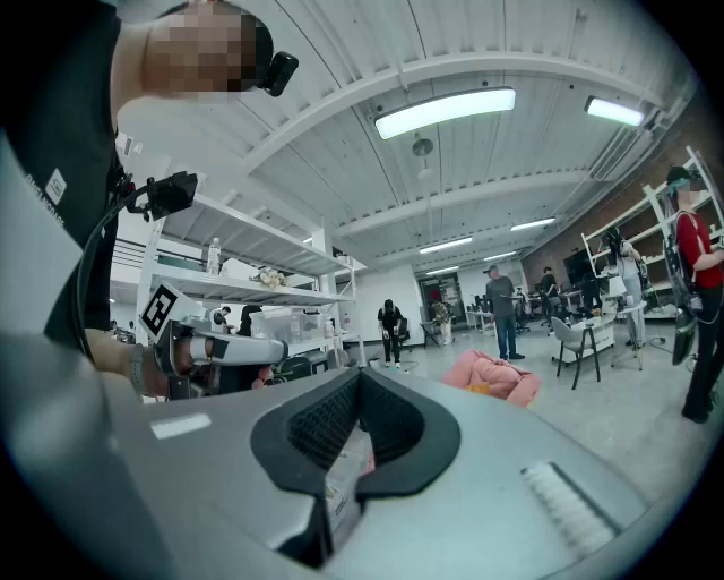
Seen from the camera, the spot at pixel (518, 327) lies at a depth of 11.6 feet.
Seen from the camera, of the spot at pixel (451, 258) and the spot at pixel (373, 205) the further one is the spot at pixel (451, 258).
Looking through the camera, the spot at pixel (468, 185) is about 7.3 feet away.
